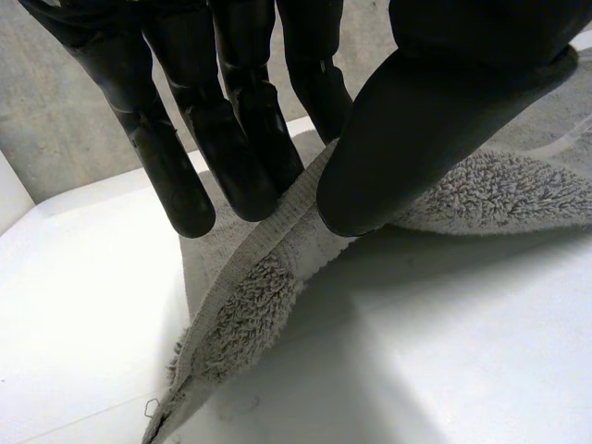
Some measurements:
In the actual world, pixel 548,376 is how far from pixel 514,338 (mm)?
Answer: Roughly 23 mm.
Seen from the camera, which is farther off, pixel 514,338 or pixel 25,184?
Answer: Pixel 25,184.
Can you tell how far pixel 59,263 is from the camera (mm)?
Answer: Roughly 365 mm.
Pixel 98,276 is how far from the camera (mm)?
Answer: Roughly 320 mm.
which is nearer, pixel 94,181 or pixel 548,376
Answer: Pixel 548,376.
